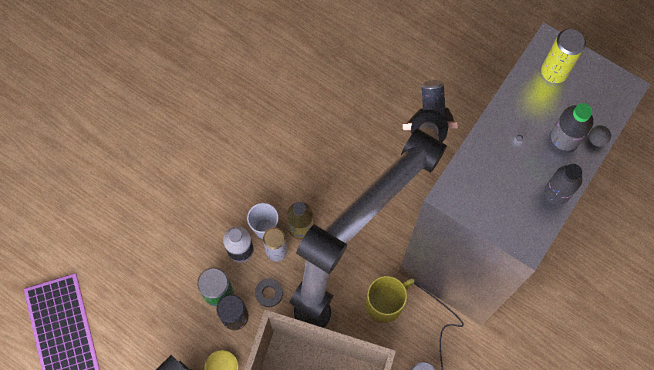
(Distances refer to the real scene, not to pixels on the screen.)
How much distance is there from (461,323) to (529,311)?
6.65 inches

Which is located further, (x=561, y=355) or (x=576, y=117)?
(x=561, y=355)

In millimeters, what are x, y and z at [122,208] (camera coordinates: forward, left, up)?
(2370, 515, -59)

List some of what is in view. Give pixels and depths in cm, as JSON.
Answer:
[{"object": "can", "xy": [275, 244], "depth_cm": 220.5}]

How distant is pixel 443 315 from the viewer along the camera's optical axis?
7.516ft

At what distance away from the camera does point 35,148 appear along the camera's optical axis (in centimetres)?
241.8

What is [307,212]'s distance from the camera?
7.267 ft

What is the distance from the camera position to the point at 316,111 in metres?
2.452

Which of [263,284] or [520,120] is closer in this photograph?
[520,120]

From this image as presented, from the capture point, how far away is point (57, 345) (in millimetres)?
2252

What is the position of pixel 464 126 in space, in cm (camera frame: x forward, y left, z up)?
(244.1, -35.7, 15.3)

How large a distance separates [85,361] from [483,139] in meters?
1.108

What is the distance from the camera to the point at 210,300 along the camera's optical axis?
2.217 m

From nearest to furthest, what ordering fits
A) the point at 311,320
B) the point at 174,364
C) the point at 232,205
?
the point at 174,364 < the point at 311,320 < the point at 232,205

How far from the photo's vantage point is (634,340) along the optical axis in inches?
89.54

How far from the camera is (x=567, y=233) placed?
2355 mm

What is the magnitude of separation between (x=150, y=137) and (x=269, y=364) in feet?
2.167

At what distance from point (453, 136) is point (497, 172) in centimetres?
68.3
